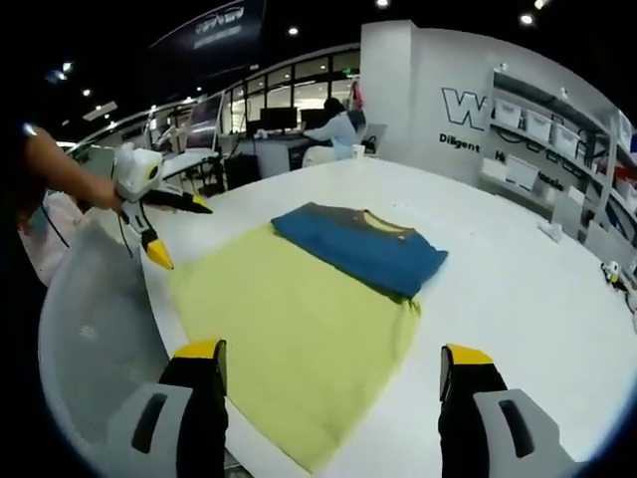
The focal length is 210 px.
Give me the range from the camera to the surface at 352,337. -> 0.234 m
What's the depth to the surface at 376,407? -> 0.161 m
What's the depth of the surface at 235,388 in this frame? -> 0.170 m
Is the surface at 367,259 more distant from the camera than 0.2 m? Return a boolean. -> true
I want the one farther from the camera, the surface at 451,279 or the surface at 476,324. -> the surface at 451,279
